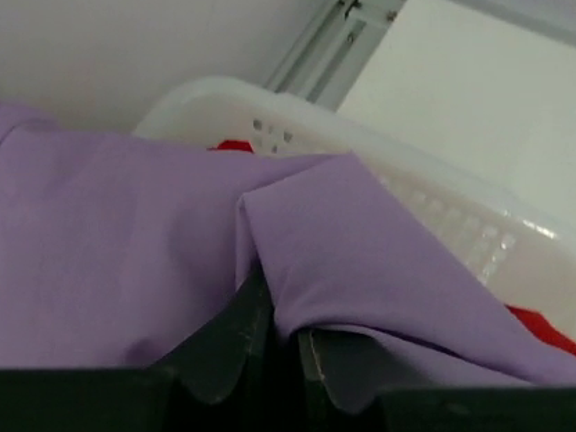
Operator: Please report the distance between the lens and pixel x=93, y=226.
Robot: Pixel x=93, y=226 sits about 17.1 cm away.
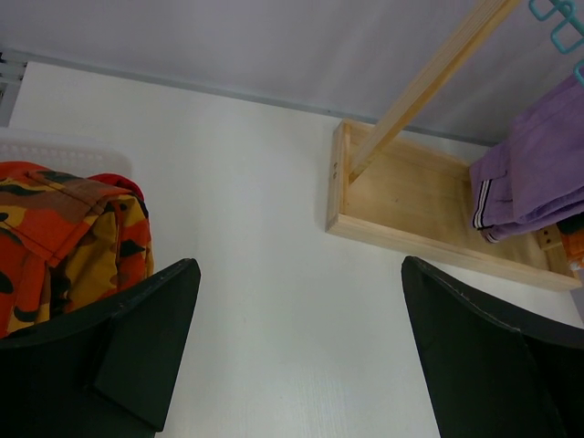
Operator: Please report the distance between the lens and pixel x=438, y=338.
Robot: Pixel x=438, y=338 sits about 10.9 cm away.
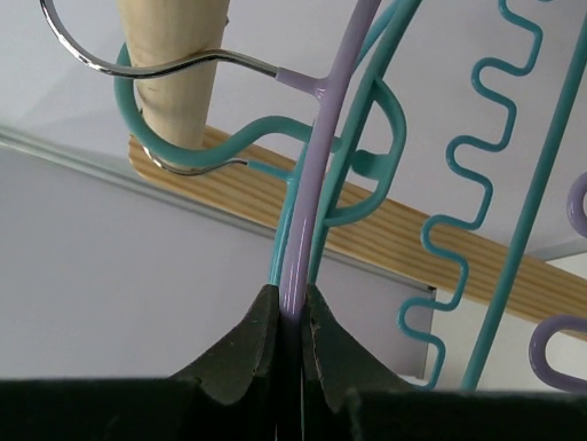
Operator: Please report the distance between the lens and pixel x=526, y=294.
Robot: Pixel x=526, y=294 sits about 33.5 cm away.
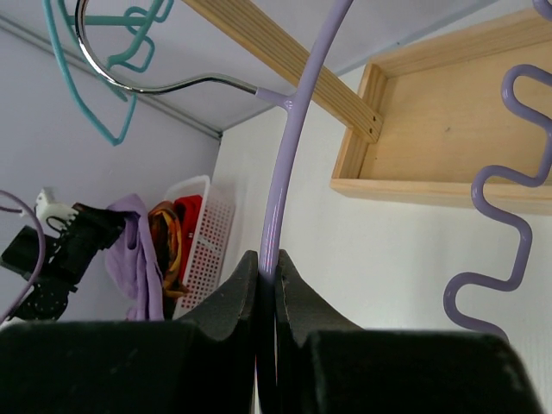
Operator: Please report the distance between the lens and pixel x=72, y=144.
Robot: Pixel x=72, y=144 sits about 82.6 cm away.
